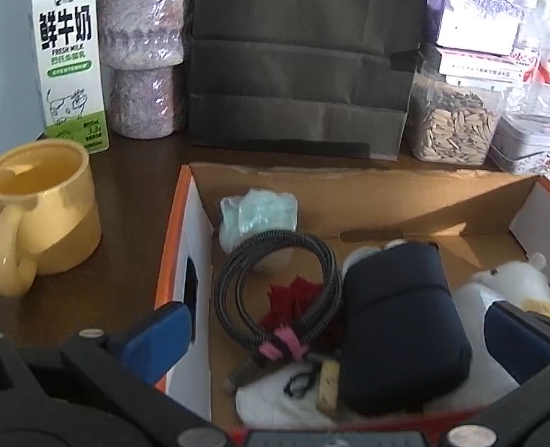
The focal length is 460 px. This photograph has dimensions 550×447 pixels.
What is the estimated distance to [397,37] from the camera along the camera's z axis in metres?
0.46

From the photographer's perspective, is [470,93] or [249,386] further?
[470,93]

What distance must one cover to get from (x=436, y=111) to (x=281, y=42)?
0.645 ft

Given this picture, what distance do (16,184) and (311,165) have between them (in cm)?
32.2

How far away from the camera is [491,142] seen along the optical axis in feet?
1.82

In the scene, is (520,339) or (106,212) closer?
(520,339)

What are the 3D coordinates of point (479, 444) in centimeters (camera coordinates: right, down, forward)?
(2.8, 3.3, 5.7)

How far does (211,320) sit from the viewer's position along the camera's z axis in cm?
32.5

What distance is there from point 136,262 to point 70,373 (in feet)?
0.96

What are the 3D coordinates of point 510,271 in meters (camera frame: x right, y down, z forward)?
(0.170, 0.038, 0.304)

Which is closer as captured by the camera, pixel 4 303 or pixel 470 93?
pixel 4 303

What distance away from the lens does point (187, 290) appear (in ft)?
0.95

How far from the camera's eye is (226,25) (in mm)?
474

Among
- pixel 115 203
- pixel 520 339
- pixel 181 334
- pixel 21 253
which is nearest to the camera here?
pixel 520 339

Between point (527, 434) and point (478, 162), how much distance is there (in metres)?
0.54

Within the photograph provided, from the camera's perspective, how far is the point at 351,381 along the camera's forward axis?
22.9 cm

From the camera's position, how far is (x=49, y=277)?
0.35 meters

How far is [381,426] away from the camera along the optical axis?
187mm

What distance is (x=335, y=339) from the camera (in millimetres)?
283

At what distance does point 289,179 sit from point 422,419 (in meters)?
0.23

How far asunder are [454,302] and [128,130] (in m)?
0.44

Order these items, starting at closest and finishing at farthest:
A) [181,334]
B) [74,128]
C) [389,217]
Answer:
1. [181,334]
2. [389,217]
3. [74,128]

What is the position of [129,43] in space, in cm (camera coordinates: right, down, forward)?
(-16.7, -19.5, 46.8)
